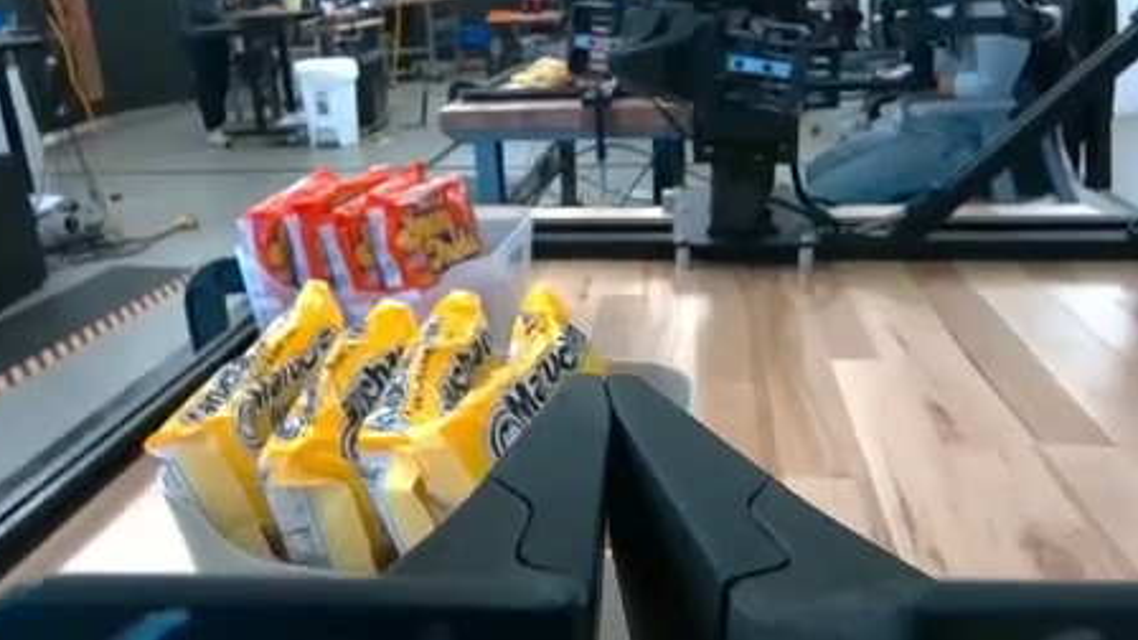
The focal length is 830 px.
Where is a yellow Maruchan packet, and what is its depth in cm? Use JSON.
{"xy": [331, 526], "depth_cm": 28.3}
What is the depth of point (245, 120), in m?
6.133
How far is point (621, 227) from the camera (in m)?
0.821
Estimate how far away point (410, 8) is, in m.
5.672
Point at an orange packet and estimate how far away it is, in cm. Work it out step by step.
Position in the image: (420, 217)
Edges: (414, 187), (436, 284)
Apparent size = √((436 - 414)² + (284 - 187)²) = 99 px
Actual size ≈ 6.9 cm
Distance from the camera = focal length · actual size / apparent size = 830 · 6.9 / 99 = 57.8 cm
